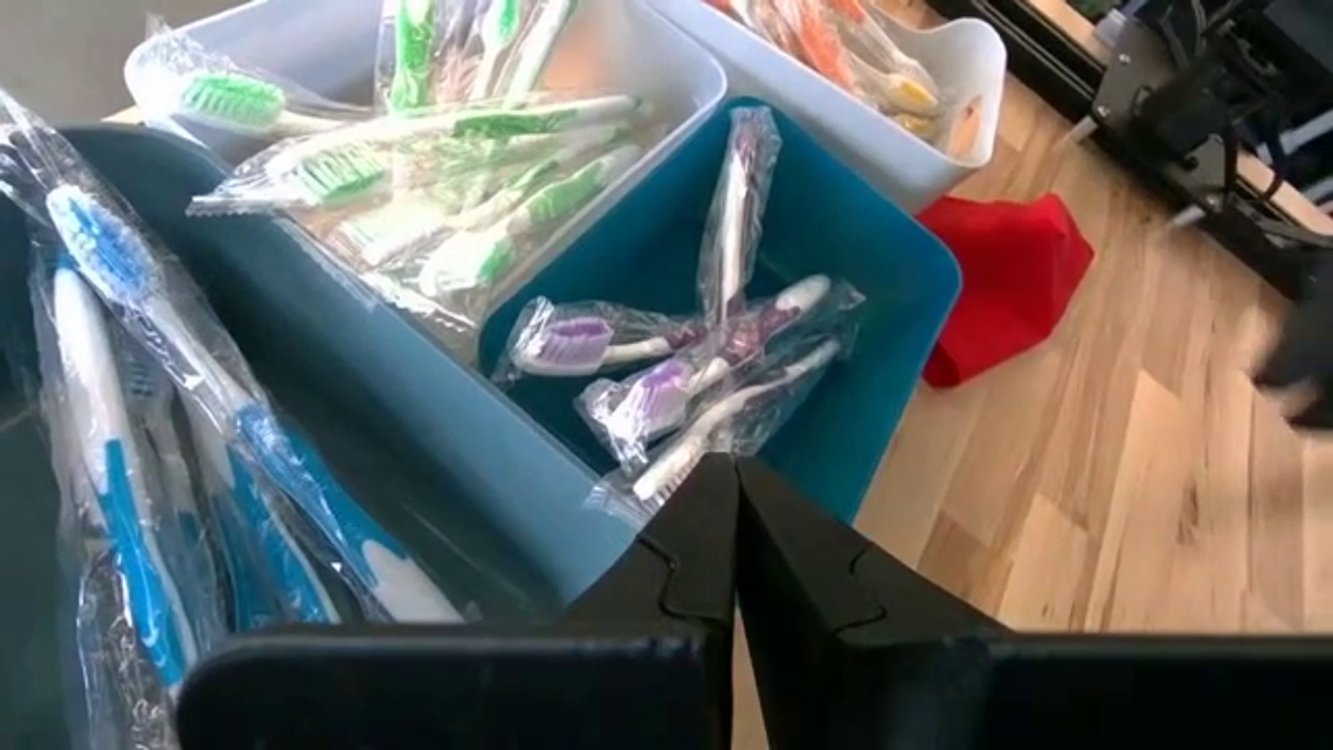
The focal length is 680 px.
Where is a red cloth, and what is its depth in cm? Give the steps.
Location: (1021, 248)
Opposite edges: (1004, 202), (1010, 356)
Span in pixels = sqrt((1010 - 1004)**2 + (356 - 202)**2) = 154 px
Real span ~ 9.1 cm
Depth = focal length * real span / span in pixels = 680 * 9.1 / 154 = 40.2 cm
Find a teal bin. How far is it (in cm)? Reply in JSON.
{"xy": [840, 232], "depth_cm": 31.4}
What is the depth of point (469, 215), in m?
0.204
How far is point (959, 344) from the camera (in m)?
0.351
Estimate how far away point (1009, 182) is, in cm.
46.6
